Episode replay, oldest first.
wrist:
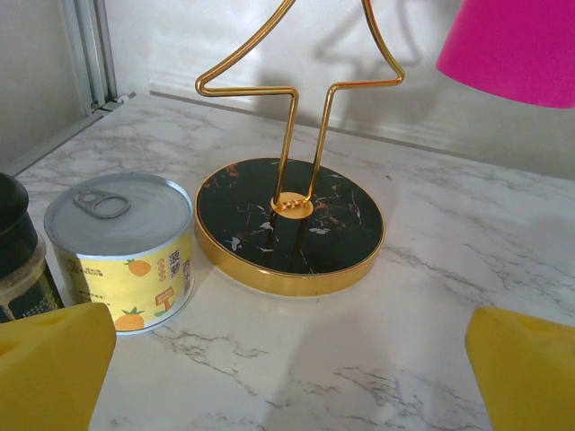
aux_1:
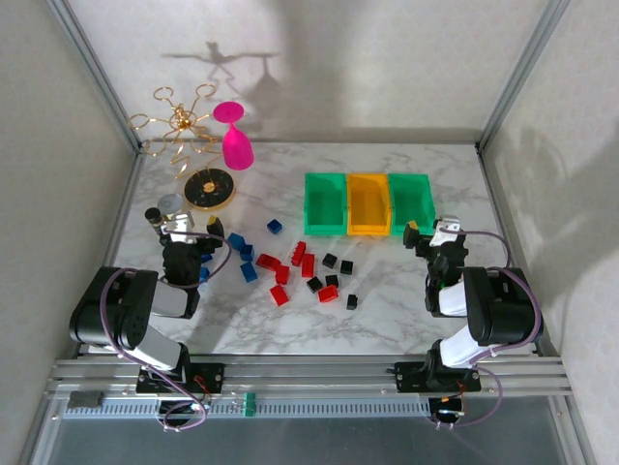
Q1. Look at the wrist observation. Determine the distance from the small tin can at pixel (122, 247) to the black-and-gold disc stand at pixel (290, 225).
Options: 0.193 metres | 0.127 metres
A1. 0.127 metres

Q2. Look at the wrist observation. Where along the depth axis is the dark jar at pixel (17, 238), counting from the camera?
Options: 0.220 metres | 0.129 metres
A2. 0.129 metres

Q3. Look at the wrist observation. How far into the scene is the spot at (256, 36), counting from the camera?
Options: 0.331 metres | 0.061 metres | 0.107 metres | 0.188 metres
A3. 0.188 metres

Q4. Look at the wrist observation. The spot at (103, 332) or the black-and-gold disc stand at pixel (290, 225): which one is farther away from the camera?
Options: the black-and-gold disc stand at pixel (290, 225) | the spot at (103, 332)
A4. the black-and-gold disc stand at pixel (290, 225)

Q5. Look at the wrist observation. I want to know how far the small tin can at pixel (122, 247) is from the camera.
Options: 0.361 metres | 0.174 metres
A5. 0.174 metres

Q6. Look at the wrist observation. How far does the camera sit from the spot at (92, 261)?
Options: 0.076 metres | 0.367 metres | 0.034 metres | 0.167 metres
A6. 0.167 metres

